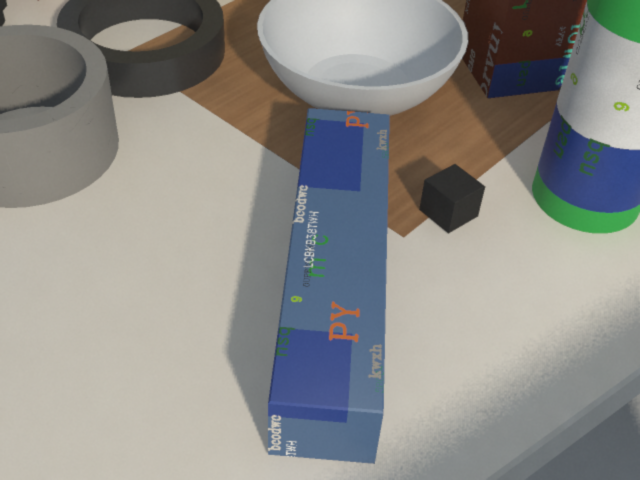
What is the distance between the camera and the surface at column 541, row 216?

17.3 inches.

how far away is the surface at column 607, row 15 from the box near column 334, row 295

6.6 inches.

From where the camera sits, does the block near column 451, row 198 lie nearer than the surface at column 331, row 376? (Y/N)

N.

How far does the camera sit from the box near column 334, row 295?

13.5 inches.

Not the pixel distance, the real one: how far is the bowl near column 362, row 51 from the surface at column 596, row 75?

7.4 inches.

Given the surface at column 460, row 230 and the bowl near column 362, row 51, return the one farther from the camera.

The bowl near column 362, row 51.

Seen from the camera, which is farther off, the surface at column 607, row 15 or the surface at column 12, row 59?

The surface at column 12, row 59.

